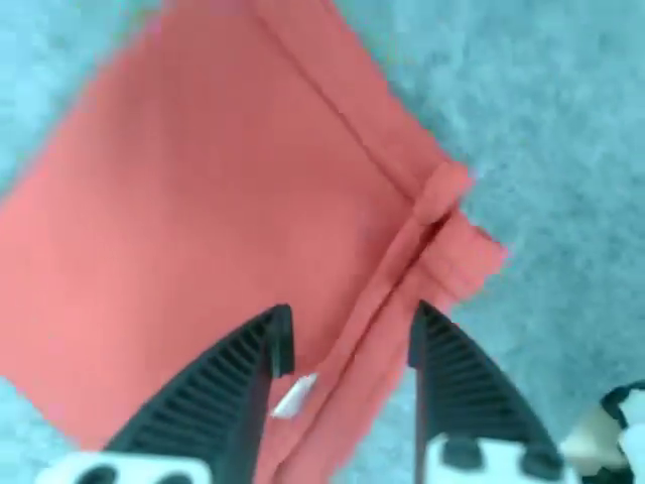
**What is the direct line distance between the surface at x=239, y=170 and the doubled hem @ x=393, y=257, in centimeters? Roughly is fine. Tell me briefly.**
Best guess: 7 cm.

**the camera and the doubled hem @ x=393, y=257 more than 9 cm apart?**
yes

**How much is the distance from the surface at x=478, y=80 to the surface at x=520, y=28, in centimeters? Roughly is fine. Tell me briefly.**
Approximately 2 cm.

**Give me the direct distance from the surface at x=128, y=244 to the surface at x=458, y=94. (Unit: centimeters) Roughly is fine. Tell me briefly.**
Looks like 14 cm.

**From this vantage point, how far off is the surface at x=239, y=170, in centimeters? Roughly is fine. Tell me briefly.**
Roughly 17 cm from the viewpoint.

